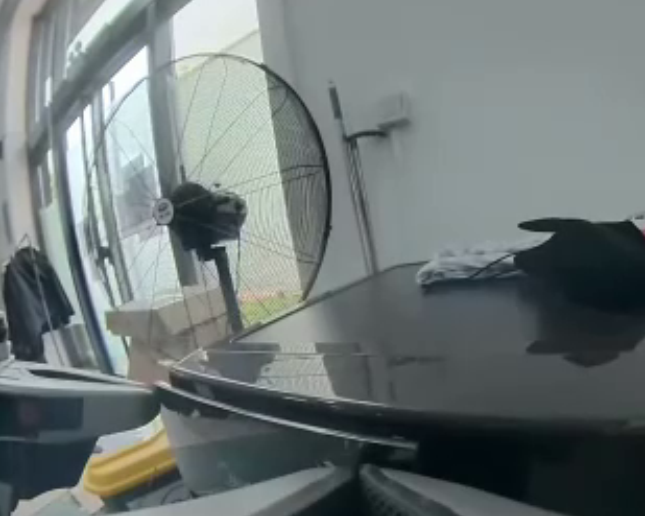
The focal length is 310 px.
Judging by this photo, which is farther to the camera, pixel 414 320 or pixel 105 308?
pixel 105 308

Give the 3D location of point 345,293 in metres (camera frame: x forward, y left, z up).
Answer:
(0.356, -0.026, -0.040)

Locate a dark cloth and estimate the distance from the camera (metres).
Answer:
(600,258), 0.169 metres

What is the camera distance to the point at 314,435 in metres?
0.12

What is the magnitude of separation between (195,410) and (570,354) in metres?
0.20

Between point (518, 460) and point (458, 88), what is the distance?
2.965ft

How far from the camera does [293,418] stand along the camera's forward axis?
0.13 m

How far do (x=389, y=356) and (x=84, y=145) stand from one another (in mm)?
3056

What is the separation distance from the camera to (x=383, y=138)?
87.0 cm

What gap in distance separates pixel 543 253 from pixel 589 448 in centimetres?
18.4

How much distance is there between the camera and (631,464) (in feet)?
0.22

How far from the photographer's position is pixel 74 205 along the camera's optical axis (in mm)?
2471

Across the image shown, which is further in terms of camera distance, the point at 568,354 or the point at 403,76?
the point at 403,76

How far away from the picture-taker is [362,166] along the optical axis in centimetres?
89.5

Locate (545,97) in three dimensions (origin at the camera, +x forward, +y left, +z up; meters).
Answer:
(0.663, -0.549, 0.432)

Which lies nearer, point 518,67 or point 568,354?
point 568,354

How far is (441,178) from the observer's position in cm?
80.9

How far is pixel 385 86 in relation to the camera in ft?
2.79
